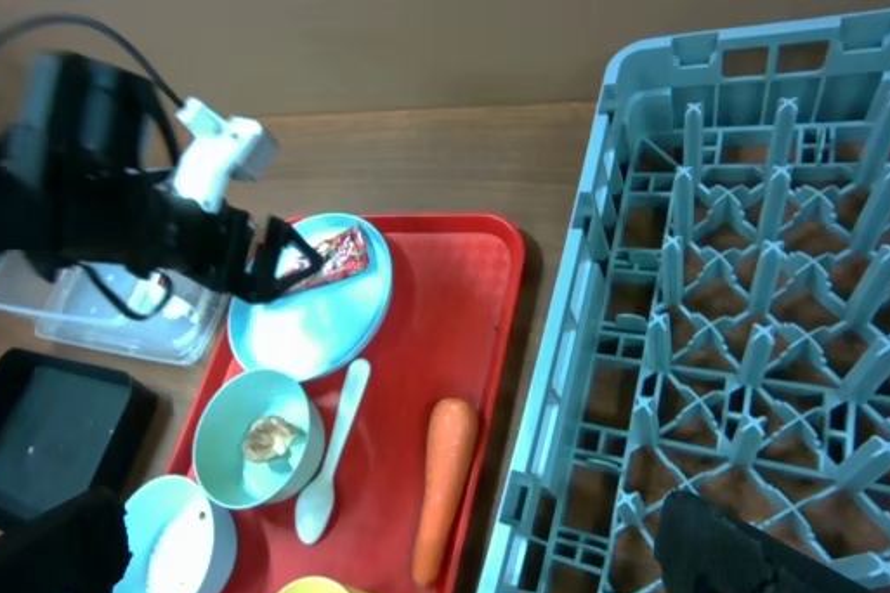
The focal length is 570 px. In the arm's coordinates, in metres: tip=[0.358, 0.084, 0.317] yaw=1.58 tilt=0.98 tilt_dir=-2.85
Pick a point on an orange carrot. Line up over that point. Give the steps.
Orange carrot: pixel (451, 436)
Going straight down, the gripper lands at: (588, 590)
Gap right in the picture ≈ -0.078 m
Gap up in the picture ≈ 0.101 m
Picture right, in the arm's axes = (cos(yaw), sin(yaw)) = (cos(1.58), sin(1.58)) = (-0.009, 1.000)
Picture up, in the arm's axes = (-sin(yaw), cos(yaw)) = (-1.000, -0.009)
Move = gap right × picture right + gap up × picture up = -0.078 × (-0.009, 1.000) + 0.101 × (-1.000, -0.009) = (-0.100, -0.079) m
Goal = tip + move = (0.358, 0.084) + (-0.100, -0.079) = (0.258, 0.005) m
Length of the move = √((-0.100)² + (-0.079)²) = 0.127 m
Lined up before moving (within 0.02 m)? 0.127 ≥ 0.02, so no
